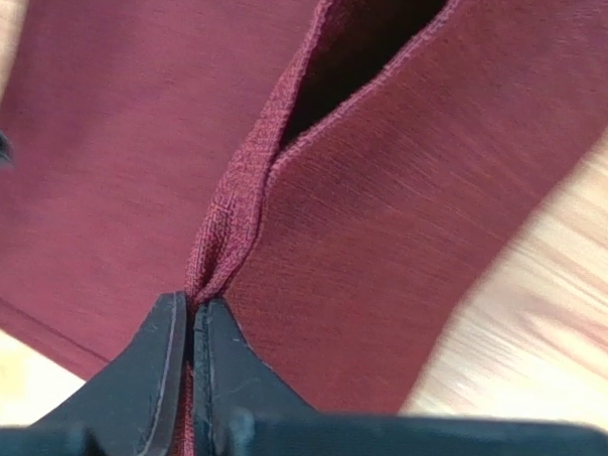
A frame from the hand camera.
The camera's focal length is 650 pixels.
How far does point x=600, y=143 lie from the point of view of this shot (mm)?
Approx. 314 mm.

I need the actual distance from point x=601, y=349 to point x=59, y=23, not the on-screen one. (Unit: mm)
Approx. 327 mm.

What's the distance to point x=154, y=202 from the camera position (mm)?
Approx. 352 mm.

depth check: point x=601, y=349 beyond point x=357, y=425? Reply YES or NO.
YES.

depth from camera for point x=185, y=169
(Unit: mm)
Approx. 349 mm.

